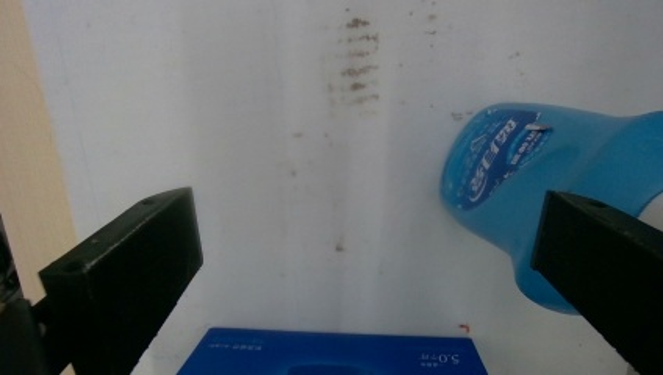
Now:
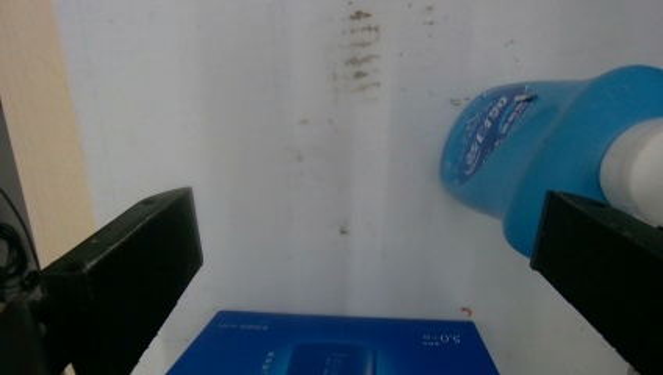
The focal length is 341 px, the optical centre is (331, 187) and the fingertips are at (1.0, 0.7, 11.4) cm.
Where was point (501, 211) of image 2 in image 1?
[510, 248]
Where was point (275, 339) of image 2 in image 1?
[270, 360]
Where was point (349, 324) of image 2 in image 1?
[345, 341]
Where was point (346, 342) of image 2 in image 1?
[343, 364]
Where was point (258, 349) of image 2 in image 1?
[253, 370]
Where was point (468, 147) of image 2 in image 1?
[472, 171]
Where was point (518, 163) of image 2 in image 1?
[531, 205]
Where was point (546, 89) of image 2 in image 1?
[562, 122]
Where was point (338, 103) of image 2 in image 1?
[334, 116]
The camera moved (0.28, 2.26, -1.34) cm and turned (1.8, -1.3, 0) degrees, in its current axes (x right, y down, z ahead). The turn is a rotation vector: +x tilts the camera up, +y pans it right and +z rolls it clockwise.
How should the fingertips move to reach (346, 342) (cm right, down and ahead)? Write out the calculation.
Match in image 1: (343, 364)
Lens distortion: small
Corrected for the turn = (343, 364) rotated by (-1.8, 1.3, 0) degrees = (351, 378)
Disparity in y = 378 - 342 = 36 px
Pixels from centre = 378 - 187 = 191 px
Depth = (focal length * move down - pixels from centre * move ahead) / disparity = (341 * 2.26 - 191 * (-1.34)) / 36 = (770.66 - (-255.94)) / 36 = 1026.6 / 36 = 28.5 cm
Right of the camera = (x - centre x) * depth / focal length = (346 - 331) * 28.5 / 341 = 1.3 cm
Down from the camera = (y - centre y) * depth / focal length = (342 - 187) * 28.5 / 341 = 13.0 cm
From the fingertips = (right, down, depth) - fingertips = (1.3, 13.0, 28.5) - (1.0, 0.7, 11.4) = (0.3, 12.3, 17.1) cm
Is that point where the fingertips would close? no
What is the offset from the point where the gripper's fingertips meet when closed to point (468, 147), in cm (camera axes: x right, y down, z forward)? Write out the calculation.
Match in image 1: (472, 171)
Lens distortion: small
Corrected for the turn = (472, 171) rotated by (-1.8, 1.3, 0) degrees = (481, 182)
Disparity in y = 182 - 147 = 35 px
Pixels from centre = 182 - 187 = -5 px
Depth = (focal length * move down - pixels from centre * move ahead) / disparity = (341 * 2.26 - (-5) * (-1.34)) / 35 = (770.66 - 6.7) / 35 = 763.96 / 35 = 21.8 cm
Right of the camera = (x - centre x) * depth / focal length = (468 - 331) * 21.8 / 341 = 8.8 cm
Down from the camera = (y - centre y) * depth / focal length = (147 - 187) * 21.8 / 341 = -2.6 cm
From the fingertips = (right, down, depth) - fingertips = (8.8, -2.6, 21.8) - (1.0, 0.7, 11.4) = (7.8, -3.3, 10.4) cm
Is that point where the fingertips would close? no
